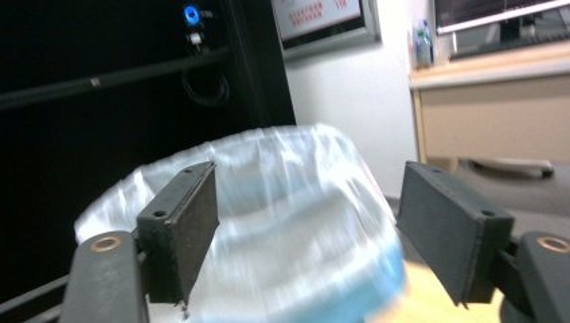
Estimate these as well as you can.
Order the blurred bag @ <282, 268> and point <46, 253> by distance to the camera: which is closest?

Should be the blurred bag @ <282, 268>.

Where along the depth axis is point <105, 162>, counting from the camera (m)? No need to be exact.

Approximately 1.19 metres.

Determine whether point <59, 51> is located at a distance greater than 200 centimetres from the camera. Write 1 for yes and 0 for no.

0

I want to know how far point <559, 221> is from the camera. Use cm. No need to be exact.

Looks like 128 centimetres.

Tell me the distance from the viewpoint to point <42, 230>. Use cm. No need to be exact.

The depth is 107 centimetres.

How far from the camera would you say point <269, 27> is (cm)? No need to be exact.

Looks like 141 centimetres.

